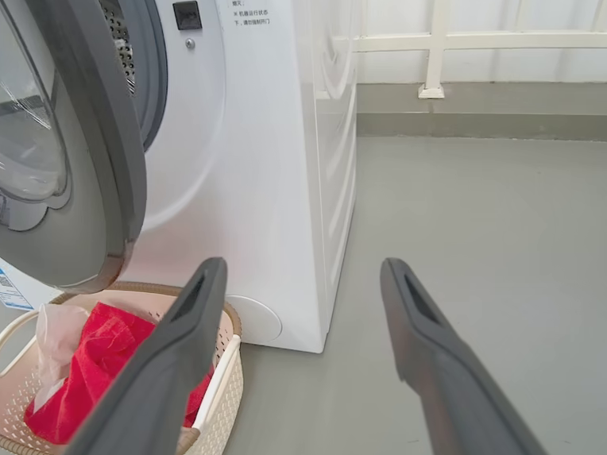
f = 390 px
For this image, is the point at (575,318) less than 400 mm away from the camera?
No
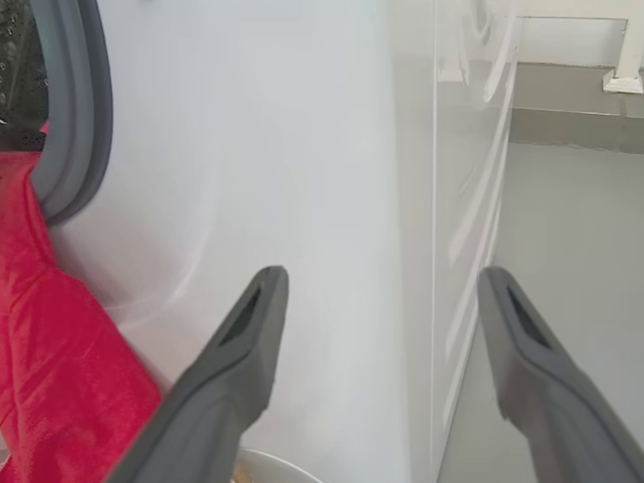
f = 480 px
For this image, is the machine @ (291,143) less than 300 mm away from the camera?
Yes
